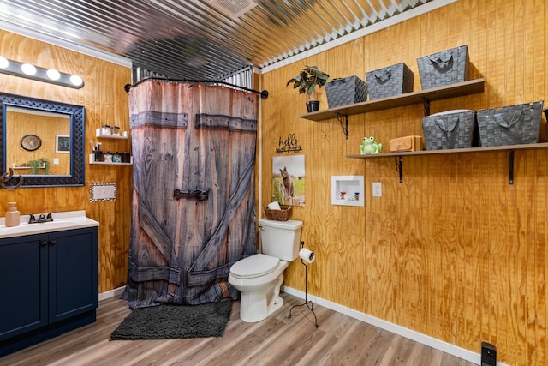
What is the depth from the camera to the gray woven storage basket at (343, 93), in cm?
210.4
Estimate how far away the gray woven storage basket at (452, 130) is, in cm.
161.1
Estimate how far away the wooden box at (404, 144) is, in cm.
181.6
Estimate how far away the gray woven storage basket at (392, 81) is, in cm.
186.9
